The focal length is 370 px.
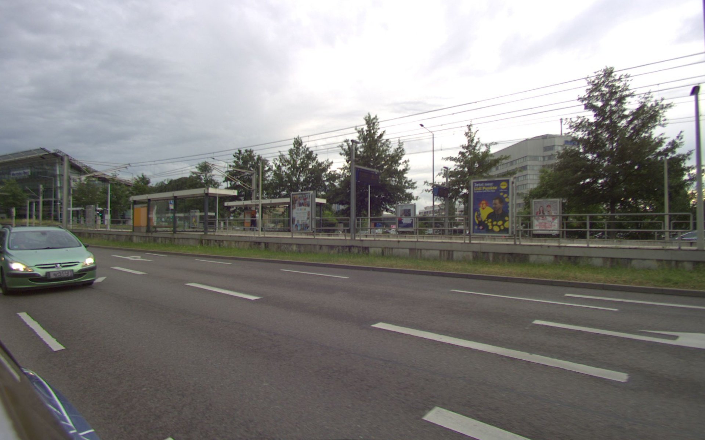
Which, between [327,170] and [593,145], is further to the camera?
[327,170]

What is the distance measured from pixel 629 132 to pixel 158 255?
3522 cm

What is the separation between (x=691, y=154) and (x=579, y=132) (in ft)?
26.0

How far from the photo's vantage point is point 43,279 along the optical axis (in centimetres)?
901

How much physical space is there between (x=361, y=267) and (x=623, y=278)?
6.82 metres

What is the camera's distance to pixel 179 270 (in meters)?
12.5

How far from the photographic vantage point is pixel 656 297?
708cm

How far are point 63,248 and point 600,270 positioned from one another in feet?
46.9

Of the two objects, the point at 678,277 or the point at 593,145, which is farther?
the point at 593,145

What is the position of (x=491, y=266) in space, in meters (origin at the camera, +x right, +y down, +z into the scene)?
(4.40, 1.41, 11.16)

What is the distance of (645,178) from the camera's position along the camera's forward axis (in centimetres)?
2900

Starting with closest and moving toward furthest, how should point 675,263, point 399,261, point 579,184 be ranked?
point 675,263 < point 399,261 < point 579,184

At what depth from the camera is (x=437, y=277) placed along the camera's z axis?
1009 cm

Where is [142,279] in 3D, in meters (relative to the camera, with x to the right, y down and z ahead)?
(-5.79, 1.68, 10.38)

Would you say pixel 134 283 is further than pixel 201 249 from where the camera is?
No

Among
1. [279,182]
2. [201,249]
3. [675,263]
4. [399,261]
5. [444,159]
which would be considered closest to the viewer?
[675,263]

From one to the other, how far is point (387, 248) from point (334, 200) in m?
27.8

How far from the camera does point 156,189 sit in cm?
7218

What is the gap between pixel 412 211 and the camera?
25.0 meters

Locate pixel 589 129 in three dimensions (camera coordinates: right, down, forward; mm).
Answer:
(18353, -6613, 27750)

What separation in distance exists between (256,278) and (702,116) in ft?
40.0

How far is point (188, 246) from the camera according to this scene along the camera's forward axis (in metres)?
22.6

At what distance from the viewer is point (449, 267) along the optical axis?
36.5ft
